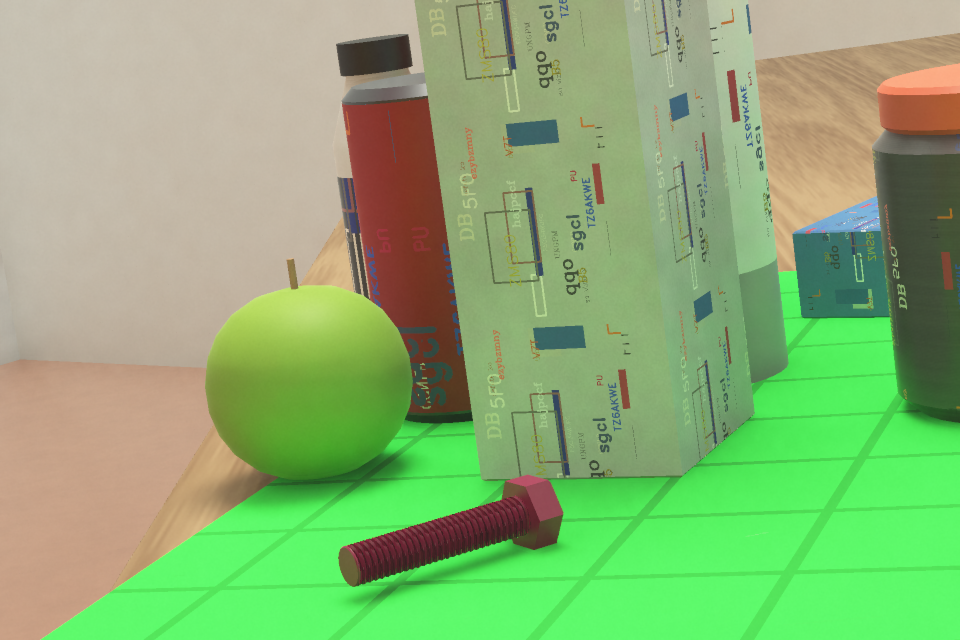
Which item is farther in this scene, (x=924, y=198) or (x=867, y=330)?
(x=867, y=330)

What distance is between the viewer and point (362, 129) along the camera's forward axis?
0.804 metres

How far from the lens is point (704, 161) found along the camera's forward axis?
0.730 meters

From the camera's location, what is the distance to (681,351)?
27.62 inches

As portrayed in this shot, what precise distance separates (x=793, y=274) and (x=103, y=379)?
3659 mm

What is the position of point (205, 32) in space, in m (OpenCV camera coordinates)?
(-0.523, -0.547, 4.315)

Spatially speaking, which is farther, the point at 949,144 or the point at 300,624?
the point at 949,144

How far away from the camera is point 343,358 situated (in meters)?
0.730

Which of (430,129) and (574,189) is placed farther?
(430,129)

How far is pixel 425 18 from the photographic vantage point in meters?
0.699

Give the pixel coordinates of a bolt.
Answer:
[459,533]

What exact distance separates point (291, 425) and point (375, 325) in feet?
0.144

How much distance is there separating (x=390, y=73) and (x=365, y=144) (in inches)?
4.78

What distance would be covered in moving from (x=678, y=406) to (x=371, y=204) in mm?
165

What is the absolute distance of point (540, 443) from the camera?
71.5 cm

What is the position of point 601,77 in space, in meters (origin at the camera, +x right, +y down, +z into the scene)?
(0.036, -0.073, 0.679)

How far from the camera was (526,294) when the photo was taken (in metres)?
0.705

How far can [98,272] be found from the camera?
468.7 centimetres
